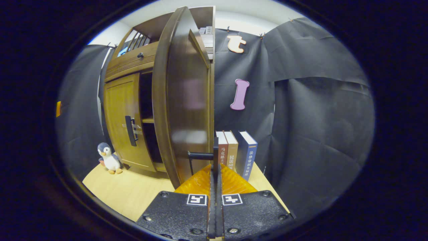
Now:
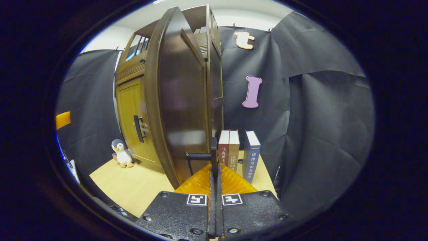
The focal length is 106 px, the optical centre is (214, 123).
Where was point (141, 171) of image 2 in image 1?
[132, 177]
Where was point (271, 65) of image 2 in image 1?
[258, 69]
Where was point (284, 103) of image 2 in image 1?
[268, 106]
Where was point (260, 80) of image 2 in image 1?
[247, 83]
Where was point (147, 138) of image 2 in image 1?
[140, 141]
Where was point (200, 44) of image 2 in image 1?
[206, 45]
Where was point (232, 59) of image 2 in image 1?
[223, 62]
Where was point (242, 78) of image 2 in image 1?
[231, 81]
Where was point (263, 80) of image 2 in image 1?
[250, 83]
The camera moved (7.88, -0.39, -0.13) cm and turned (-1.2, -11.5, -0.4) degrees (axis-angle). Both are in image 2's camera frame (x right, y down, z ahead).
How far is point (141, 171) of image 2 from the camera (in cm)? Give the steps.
Match in image 1: (132, 177)
Lens distortion: too large to triangulate
Depth by eye ≈ 51.3 cm
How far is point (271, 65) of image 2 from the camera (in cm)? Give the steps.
Match in image 1: (258, 69)
Lens distortion: too large to triangulate
Depth by eye ≈ 76.7 cm
